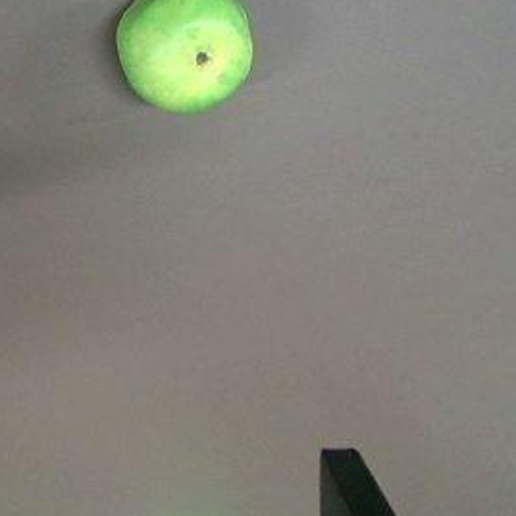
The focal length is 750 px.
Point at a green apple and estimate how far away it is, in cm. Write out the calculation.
Pixel: (181, 35)
Edges: (118, 45), (251, 45)
Apparent span = 251 - 118 = 133 px
Actual span ~ 7.7 cm
Depth = focal length * actual span / apparent span = 750 * 7.7 / 133 = 43.4 cm
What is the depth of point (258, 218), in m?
0.539
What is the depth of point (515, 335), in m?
0.608
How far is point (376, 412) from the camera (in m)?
0.627
